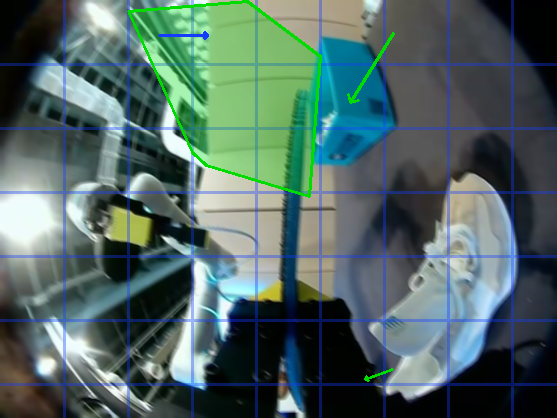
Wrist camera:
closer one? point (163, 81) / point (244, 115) point (244, 115)
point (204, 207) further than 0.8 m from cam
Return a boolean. True
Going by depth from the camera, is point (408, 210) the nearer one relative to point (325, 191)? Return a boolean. True
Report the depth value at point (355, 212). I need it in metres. 0.62
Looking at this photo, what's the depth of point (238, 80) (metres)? 1.53
